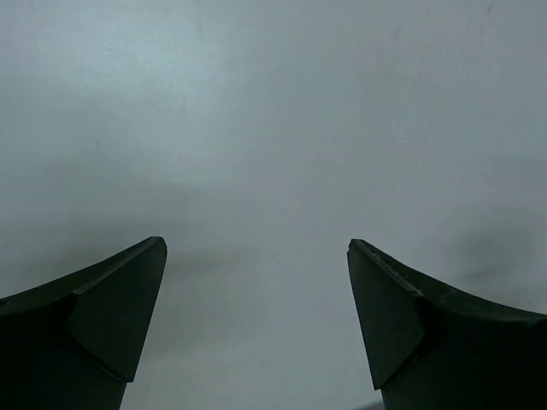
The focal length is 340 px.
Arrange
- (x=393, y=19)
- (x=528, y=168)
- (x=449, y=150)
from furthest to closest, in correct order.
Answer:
(x=528, y=168) → (x=449, y=150) → (x=393, y=19)

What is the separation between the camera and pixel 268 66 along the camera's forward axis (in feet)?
0.88

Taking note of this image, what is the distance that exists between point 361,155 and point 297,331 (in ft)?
0.61

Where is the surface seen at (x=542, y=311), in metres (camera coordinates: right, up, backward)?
(0.459, -0.172, -0.554)

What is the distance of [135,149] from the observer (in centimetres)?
23.9

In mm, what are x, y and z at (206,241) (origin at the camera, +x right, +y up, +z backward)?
(-50, -27, -276)

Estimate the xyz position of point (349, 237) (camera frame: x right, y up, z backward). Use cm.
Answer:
(8.4, -2.9, -34.1)

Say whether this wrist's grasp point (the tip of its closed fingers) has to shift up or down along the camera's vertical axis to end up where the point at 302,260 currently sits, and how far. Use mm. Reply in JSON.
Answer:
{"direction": "down", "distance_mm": 33}

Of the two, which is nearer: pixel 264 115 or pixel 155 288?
pixel 155 288

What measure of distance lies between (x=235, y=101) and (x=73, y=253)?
0.536ft

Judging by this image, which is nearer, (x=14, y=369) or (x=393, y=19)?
(x=14, y=369)

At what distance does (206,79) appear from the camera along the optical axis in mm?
251

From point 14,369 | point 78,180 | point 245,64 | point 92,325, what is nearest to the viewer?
point 14,369

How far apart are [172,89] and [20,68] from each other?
91 mm

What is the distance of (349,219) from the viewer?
336mm

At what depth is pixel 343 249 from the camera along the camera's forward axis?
34.1 centimetres

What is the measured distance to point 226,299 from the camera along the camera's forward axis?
295mm

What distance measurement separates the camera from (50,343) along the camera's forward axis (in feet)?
0.24

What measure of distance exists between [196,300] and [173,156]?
121mm

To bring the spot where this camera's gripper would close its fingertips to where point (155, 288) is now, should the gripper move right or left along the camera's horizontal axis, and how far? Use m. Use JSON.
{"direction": "left", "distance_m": 0.041}

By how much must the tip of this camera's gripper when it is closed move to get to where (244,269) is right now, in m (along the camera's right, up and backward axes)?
(-0.014, -0.037, -0.147)

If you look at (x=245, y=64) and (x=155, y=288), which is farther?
(x=245, y=64)

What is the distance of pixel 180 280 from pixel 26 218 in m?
0.12

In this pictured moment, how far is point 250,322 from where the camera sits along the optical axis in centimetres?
31.0

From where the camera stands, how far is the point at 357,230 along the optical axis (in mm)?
344

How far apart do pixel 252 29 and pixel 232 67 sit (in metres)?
0.03

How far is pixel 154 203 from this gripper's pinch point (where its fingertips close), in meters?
0.13
